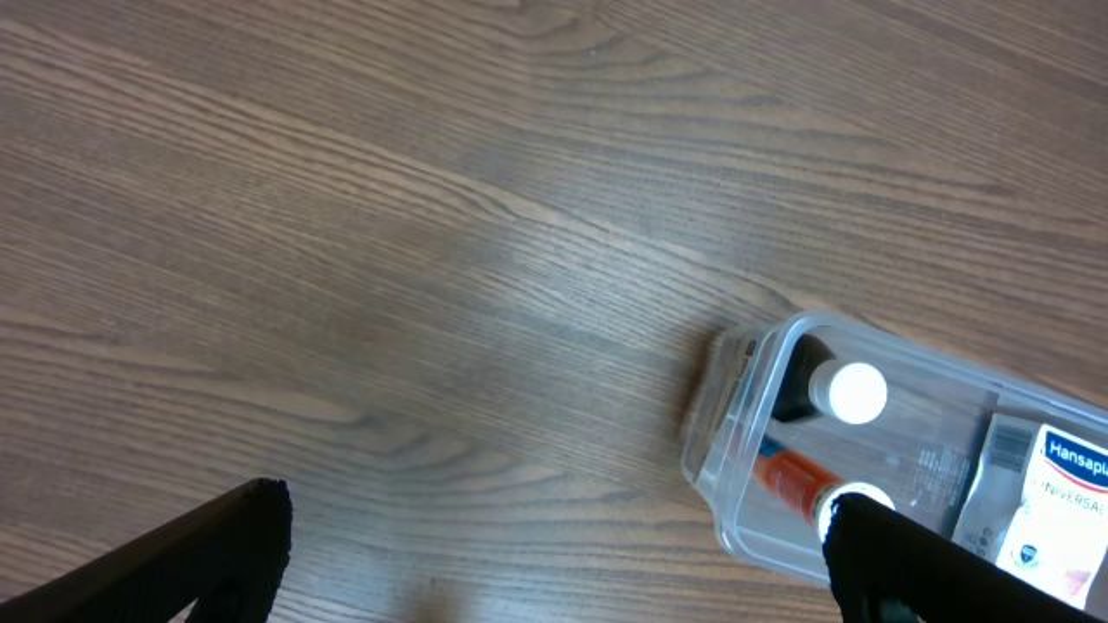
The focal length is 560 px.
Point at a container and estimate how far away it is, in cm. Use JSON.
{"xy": [909, 452], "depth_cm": 39.5}
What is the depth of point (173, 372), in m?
0.337
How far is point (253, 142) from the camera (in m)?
0.339
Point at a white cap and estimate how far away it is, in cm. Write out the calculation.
Position in the image: (849, 388)
Opposite edges: (845, 421), (850, 362)
Apparent size = sqrt((850 - 845)^2 + (421 - 362)^2) = 59 px
Actual size: about 2.8 cm
Depth = focal length * actual size / apparent size = 560 * 2.8 / 59 = 26.6 cm
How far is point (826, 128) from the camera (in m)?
0.384
